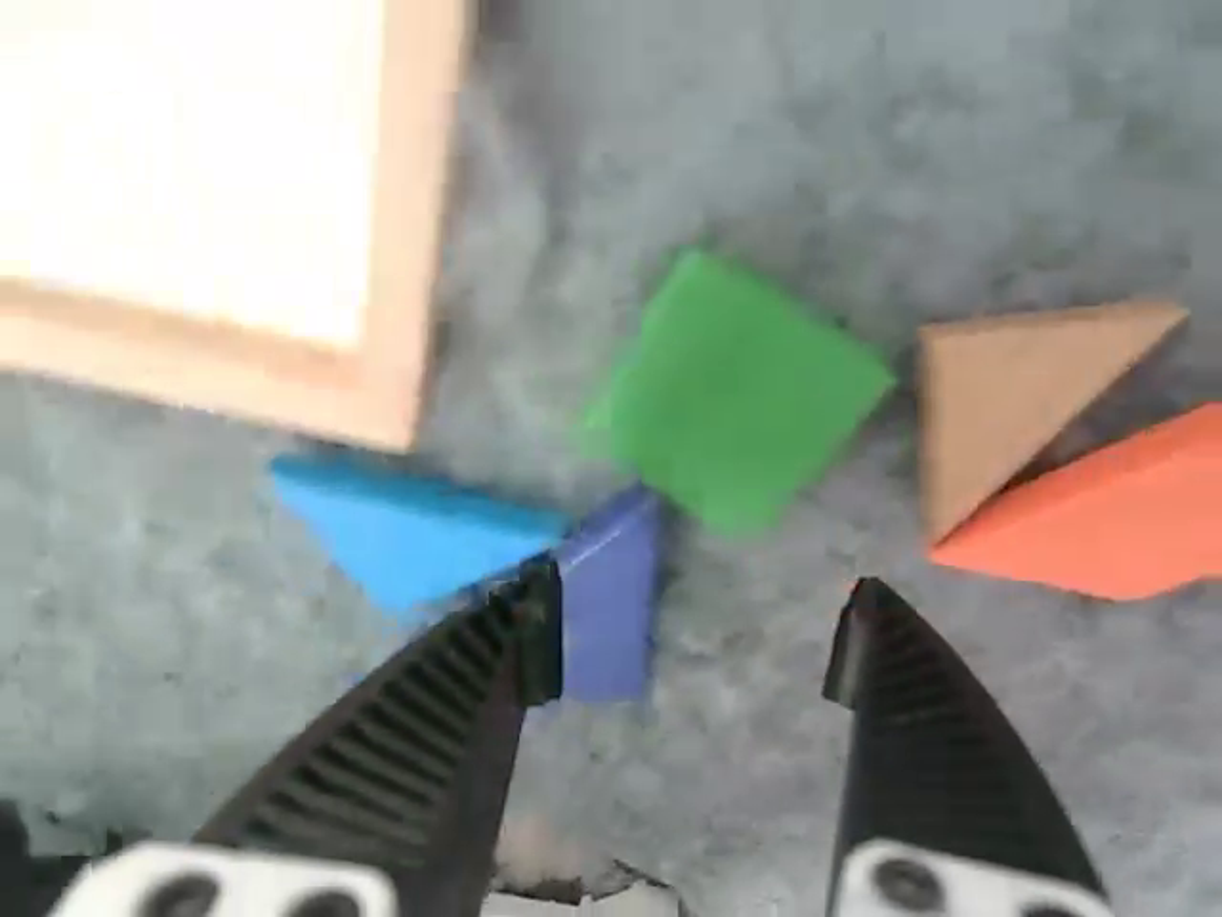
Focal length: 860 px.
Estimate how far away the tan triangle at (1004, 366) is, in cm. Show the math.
True span ~ 2.2 cm
Edge pixels: (962, 322), (1061, 428)
Apparent span = sqrt((1061 - 962)**2 + (428 - 322)**2) = 145 px
Distance = focal length * true span / apparent span = 860 * 2.2 / 145 = 13.0 cm
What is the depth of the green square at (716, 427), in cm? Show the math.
True span ~ 3.5 cm
Edge pixels: (671, 497), (798, 302)
Apparent span = sqrt((798 - 671)**2 + (497 - 302)**2) = 233 px
Distance = focal length * true span / apparent span = 860 * 3.5 / 233 = 12.9 cm
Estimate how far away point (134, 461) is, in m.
0.148
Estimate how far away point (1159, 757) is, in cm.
17.4
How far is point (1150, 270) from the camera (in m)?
0.121
